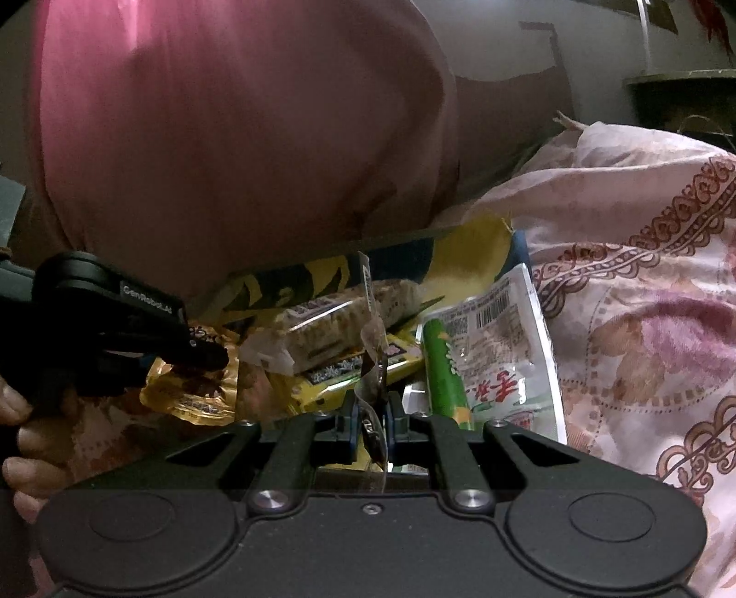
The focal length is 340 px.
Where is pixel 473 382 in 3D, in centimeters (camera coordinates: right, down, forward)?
(5.7, 3.7, 18.5)

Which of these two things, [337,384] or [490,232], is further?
[490,232]

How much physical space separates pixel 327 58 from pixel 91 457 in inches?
23.35

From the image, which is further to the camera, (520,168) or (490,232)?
(520,168)

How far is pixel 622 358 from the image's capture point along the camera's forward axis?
0.164 m

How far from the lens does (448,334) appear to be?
222 millimetres

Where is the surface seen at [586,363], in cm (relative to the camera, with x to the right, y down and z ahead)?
(13.4, 2.9, 18.3)

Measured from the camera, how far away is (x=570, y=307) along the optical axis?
209 mm

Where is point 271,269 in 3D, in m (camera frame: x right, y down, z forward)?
(-0.125, -0.060, 0.413)

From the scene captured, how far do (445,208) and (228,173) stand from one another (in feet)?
1.231

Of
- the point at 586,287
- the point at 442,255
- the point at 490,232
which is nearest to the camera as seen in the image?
the point at 586,287

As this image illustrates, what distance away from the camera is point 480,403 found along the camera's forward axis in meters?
0.169

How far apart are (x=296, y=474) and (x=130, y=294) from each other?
116 millimetres

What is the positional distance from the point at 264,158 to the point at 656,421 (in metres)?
0.583

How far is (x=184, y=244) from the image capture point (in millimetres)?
558

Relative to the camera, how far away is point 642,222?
0.234 m

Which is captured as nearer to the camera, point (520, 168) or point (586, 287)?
point (586, 287)

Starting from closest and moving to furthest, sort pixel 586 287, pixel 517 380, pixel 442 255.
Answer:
pixel 517 380 < pixel 586 287 < pixel 442 255

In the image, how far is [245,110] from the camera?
1.472ft

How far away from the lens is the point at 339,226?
57.9 centimetres

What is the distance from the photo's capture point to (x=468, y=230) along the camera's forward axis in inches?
12.27

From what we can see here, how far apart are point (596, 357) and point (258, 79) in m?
0.563

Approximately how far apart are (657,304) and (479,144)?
1.755 ft
